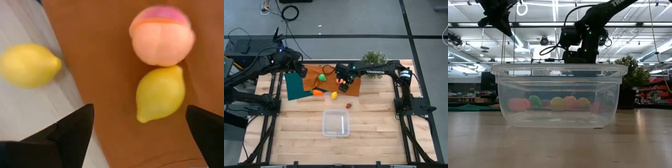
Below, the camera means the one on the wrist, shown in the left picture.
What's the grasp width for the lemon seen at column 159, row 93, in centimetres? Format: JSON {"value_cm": 4.6}
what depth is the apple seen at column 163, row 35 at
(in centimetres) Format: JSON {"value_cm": 11.8}
